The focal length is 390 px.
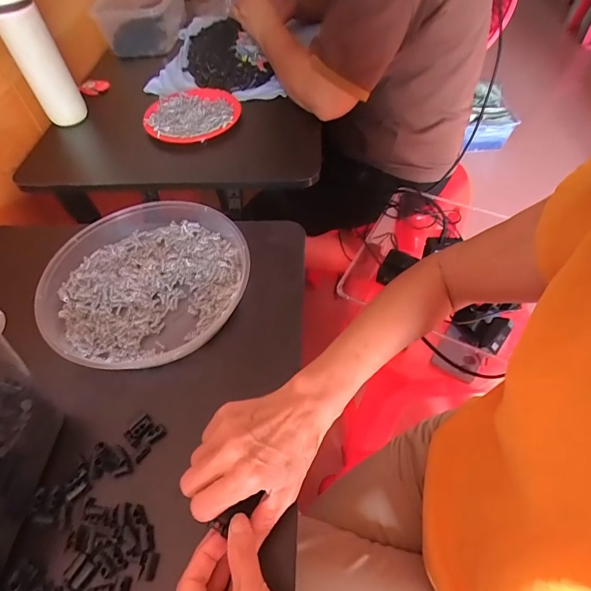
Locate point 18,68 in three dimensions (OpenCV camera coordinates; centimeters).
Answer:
(-45.7, -37.5, 63.8)

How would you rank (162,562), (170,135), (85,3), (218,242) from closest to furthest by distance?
(162,562) → (218,242) → (170,135) → (85,3)

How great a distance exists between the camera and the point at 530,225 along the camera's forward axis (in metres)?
0.300

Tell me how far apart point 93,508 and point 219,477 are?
5.36 inches

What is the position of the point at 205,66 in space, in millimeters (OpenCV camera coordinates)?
(-173, -439, 743)

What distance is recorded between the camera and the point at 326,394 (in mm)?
324

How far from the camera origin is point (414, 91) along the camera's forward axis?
72.4 cm

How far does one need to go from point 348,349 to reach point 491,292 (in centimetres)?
13.5

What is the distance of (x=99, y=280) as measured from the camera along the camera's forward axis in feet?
1.529

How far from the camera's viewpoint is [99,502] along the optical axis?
0.335 metres

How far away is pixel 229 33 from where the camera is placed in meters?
0.867

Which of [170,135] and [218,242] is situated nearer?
[218,242]

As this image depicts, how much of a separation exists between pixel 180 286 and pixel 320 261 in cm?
59.5

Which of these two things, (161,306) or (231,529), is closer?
(231,529)

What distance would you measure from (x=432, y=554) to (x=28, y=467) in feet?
1.238

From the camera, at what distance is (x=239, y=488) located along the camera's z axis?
267mm

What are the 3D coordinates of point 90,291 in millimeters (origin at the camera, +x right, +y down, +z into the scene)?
(-245, -5, 463)

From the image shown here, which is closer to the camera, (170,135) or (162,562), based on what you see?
(162,562)

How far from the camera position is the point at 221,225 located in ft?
1.607

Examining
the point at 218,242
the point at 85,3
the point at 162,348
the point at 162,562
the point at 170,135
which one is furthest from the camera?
the point at 85,3

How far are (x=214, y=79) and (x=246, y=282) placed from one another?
1.657 ft

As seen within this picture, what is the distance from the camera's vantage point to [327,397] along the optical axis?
0.322 meters

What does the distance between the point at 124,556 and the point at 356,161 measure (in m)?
0.763
